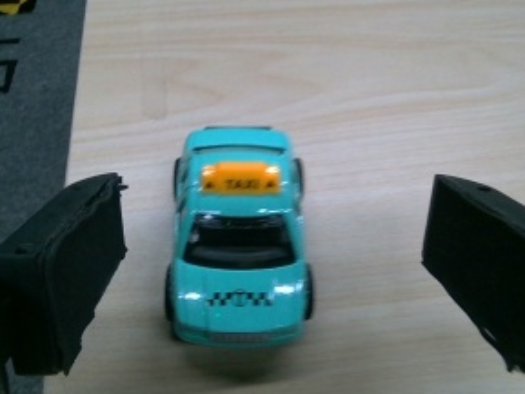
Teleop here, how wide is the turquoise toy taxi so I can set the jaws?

1.3 in

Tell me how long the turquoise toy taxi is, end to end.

2.4 in

